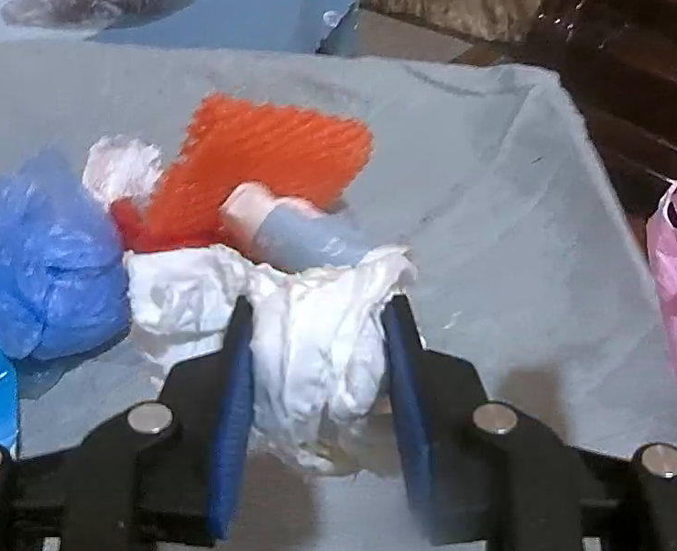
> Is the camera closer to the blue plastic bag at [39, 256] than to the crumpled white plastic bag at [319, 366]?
no
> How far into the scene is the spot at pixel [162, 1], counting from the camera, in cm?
59.3 cm
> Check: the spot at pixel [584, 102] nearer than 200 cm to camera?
yes
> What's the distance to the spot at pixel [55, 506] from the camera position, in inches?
2.6 in
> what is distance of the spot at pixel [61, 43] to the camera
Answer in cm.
47.9 cm
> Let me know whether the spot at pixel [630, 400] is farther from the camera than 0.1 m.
yes
